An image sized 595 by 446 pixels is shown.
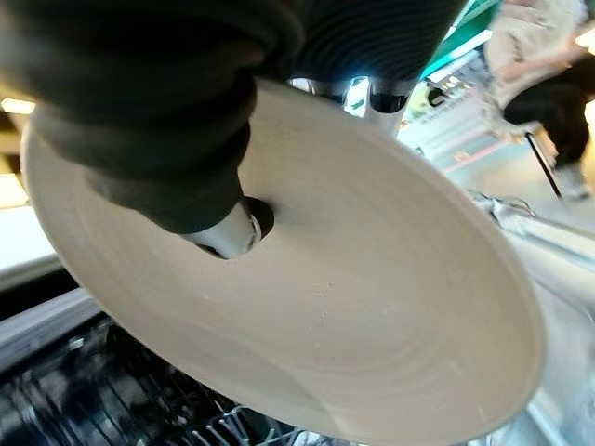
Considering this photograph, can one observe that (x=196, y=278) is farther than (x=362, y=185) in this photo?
Yes

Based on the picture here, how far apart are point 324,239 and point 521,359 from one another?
73 mm

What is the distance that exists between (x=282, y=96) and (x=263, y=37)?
14 millimetres

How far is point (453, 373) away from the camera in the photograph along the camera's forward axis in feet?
0.384

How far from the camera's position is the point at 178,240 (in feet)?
0.473

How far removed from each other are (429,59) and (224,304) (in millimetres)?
152

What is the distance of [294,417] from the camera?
199mm

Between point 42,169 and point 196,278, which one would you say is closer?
point 42,169

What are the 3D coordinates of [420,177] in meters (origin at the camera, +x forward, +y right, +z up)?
(0.073, 0.034, 0.015)

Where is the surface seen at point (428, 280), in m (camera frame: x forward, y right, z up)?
(0.102, 0.050, -0.015)

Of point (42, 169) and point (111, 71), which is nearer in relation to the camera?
point (111, 71)

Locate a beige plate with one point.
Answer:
(372,307)

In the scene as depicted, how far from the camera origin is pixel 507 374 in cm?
9.8

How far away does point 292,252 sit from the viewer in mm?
130

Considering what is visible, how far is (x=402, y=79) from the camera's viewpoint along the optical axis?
9.0 cm

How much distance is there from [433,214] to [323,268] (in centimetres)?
6.0

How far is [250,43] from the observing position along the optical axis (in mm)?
49

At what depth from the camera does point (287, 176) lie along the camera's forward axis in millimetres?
98
